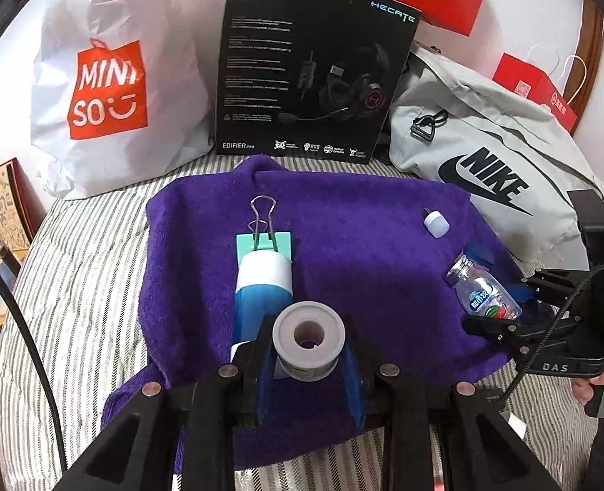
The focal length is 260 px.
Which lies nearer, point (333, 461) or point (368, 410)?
point (368, 410)

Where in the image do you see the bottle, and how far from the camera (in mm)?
(483, 293), 179 mm

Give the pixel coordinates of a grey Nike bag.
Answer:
[490, 163]

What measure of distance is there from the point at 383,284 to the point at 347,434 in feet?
0.403

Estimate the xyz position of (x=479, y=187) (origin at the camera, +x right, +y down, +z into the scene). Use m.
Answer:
(0.227, -0.077, 0.265)

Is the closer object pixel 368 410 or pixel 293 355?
pixel 368 410

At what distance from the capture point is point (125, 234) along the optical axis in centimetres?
20.0

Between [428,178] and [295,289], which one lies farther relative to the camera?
[428,178]

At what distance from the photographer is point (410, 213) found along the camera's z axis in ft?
0.880

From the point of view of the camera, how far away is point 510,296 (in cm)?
17.0

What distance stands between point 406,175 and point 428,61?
17.2 cm

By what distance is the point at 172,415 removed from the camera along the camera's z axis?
0.199ft

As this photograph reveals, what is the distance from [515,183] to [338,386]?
0.313 m

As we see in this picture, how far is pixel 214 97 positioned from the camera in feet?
0.825

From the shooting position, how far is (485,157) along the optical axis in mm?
248

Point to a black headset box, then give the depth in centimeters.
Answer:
[311,71], 23.4 centimeters

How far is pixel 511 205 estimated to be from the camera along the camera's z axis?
24.6 centimetres

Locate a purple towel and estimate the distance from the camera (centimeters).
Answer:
[353,200], 25.2 centimeters

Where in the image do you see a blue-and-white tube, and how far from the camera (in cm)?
(263, 284), 14.7 cm

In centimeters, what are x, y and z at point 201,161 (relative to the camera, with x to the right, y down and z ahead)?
(-12.5, -10.6, 28.9)

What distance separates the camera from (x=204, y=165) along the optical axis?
0.930ft

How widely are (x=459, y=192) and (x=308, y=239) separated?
0.678 ft

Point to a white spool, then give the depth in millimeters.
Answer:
(308, 357), 90 millimeters
